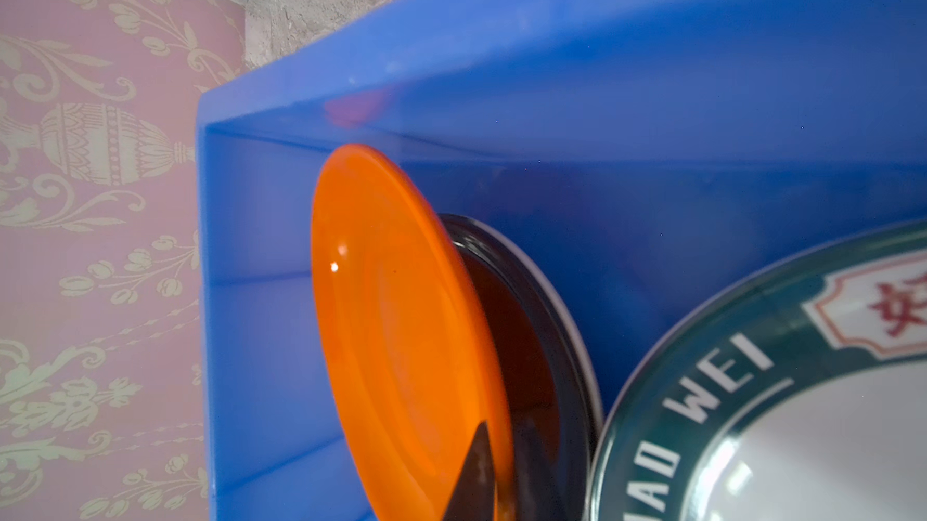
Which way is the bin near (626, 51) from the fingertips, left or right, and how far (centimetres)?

1.6 cm to the right

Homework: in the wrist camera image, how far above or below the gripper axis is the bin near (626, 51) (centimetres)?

8.7 cm up

